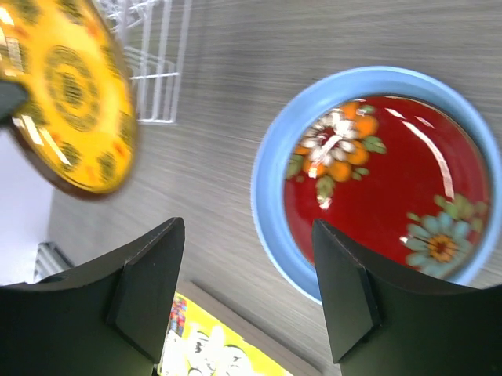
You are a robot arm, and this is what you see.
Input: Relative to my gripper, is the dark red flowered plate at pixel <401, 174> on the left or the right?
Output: The answer is right.
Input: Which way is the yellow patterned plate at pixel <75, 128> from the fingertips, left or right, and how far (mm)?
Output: My estimate is 122 millimetres left.
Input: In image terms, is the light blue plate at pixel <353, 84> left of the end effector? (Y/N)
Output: N
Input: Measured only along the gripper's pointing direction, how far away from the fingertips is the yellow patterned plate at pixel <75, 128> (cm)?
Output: The yellow patterned plate at pixel <75, 128>: 8.6 centimetres.
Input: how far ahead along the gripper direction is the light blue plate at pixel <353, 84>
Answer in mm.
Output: Something like 146 millimetres.
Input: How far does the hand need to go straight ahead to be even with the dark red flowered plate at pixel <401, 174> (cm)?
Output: 7.6 centimetres more.
